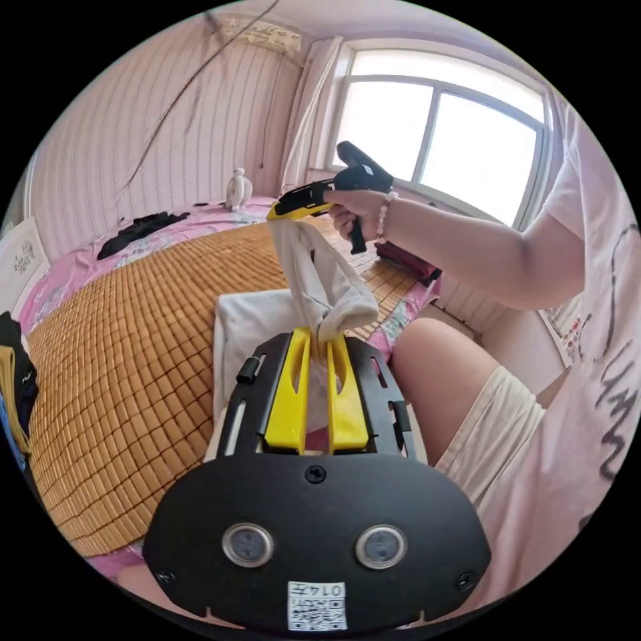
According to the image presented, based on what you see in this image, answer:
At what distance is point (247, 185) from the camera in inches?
43.52

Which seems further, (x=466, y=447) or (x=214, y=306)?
(x=214, y=306)

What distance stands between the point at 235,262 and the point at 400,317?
586mm

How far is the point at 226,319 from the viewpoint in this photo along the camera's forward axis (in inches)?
15.18

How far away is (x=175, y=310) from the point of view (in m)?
0.392

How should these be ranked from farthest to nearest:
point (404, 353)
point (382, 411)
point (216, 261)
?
point (216, 261), point (404, 353), point (382, 411)

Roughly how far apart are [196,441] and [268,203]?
70.71 inches

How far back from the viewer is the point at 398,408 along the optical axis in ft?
0.237

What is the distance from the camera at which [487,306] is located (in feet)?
4.748

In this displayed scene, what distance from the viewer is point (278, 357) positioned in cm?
9.5

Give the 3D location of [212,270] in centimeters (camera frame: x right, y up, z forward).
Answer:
(-36.7, 19.1, 55.0)

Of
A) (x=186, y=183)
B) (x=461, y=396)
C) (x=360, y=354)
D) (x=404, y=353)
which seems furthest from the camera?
(x=186, y=183)

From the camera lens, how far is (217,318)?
0.394 metres

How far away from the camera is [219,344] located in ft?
1.128

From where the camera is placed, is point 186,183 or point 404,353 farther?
point 186,183

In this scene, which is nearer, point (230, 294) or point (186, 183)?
point (230, 294)

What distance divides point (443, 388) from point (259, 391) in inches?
13.24

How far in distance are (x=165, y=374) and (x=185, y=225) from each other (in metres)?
1.096

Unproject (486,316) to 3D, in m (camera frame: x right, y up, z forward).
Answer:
(1.686, 0.108, 1.502)

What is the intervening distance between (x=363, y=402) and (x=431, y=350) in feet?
1.148

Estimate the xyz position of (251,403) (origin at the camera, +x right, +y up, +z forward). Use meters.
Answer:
(-0.029, -0.032, 0.071)

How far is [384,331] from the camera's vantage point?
0.475 metres

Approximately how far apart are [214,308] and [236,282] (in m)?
0.135
